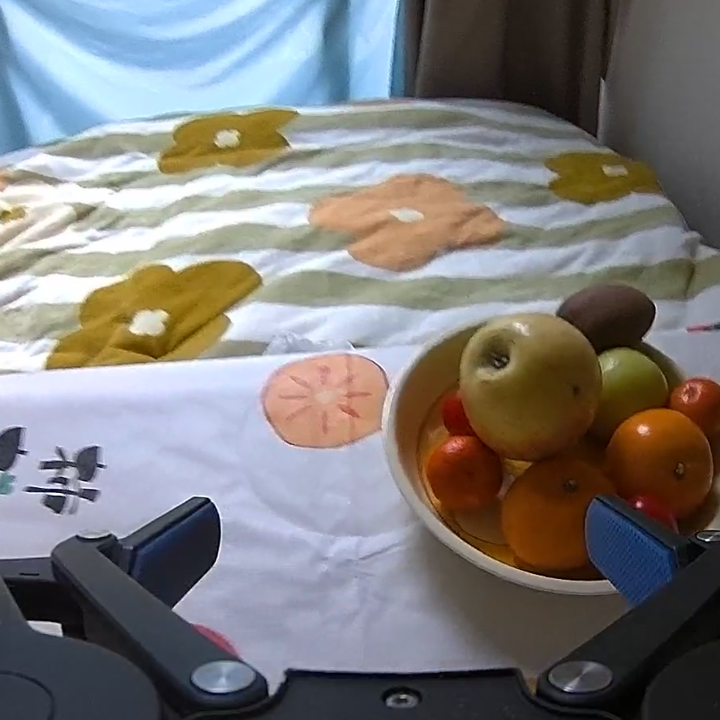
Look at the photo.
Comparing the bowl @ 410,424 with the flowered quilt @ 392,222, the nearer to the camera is the bowl.
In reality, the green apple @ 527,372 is 6.9 cm wide.
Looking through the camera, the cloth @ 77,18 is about 120.9 cm away.
